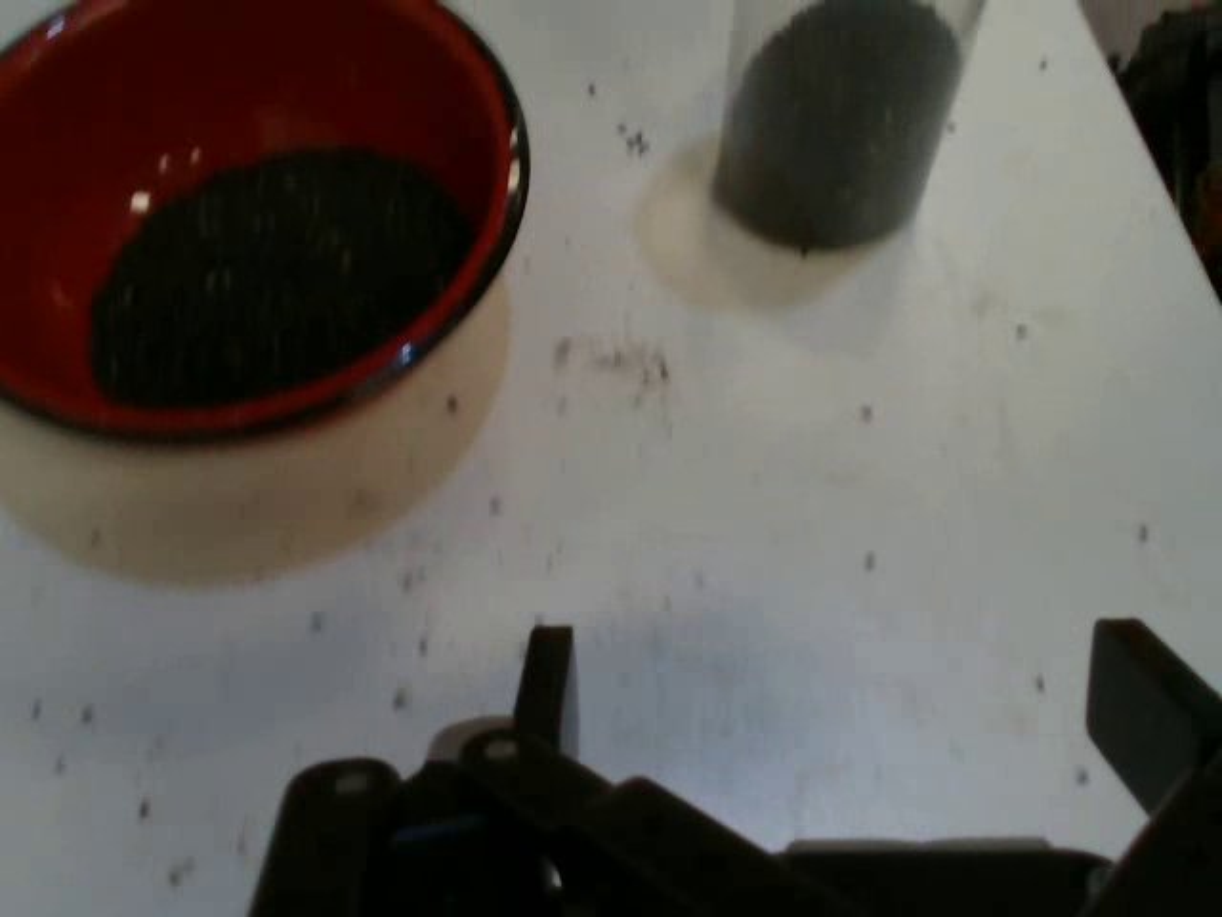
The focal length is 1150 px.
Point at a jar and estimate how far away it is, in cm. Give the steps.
Pixel: (839, 113)
Edges: (727, 108), (941, 133)
Apparent span = sqrt((941 - 727)^2 + (133 - 108)^2) = 215 px
Real span ≈ 6.3 cm
Distance = focal length * real span / apparent span = 1150 * 6.3 / 215 = 33.7 cm
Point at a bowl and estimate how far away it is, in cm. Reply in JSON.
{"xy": [249, 209], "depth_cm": 36.3}
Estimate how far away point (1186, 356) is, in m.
0.34
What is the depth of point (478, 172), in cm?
33.3
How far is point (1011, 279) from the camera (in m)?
0.35
